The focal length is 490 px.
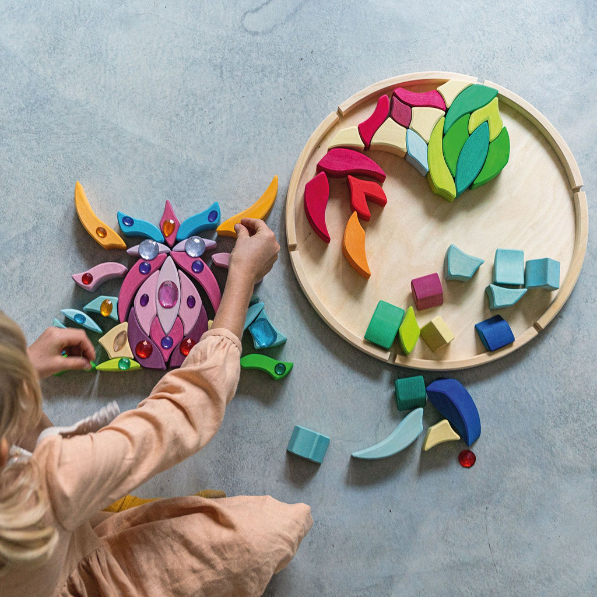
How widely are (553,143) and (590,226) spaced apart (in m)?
0.17

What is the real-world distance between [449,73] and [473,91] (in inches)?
2.3

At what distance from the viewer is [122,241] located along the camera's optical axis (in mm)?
899

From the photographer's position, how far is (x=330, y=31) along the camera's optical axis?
961 millimetres

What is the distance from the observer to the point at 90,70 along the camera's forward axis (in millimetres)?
958

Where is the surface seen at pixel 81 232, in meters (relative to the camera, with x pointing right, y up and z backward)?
(-0.42, 0.13, -0.94)

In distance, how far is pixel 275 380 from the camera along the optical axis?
0.90 m

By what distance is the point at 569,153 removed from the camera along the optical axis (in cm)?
91

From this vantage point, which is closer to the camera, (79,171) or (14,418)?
(14,418)

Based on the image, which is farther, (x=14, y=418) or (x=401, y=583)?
(x=401, y=583)

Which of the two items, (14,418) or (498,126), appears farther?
(498,126)

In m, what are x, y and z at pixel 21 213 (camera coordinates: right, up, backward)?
(-0.53, 0.16, -0.94)

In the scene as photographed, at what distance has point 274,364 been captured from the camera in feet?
2.90

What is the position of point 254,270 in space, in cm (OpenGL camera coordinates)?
(-7, 5, -81)

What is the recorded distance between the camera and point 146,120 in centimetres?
94

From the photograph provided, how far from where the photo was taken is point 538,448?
2.96 feet

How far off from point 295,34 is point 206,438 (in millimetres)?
779

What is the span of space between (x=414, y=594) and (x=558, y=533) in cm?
29

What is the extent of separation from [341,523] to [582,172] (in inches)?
32.0

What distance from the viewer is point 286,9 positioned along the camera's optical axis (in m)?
0.96

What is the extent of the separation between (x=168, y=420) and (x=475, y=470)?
0.58 metres
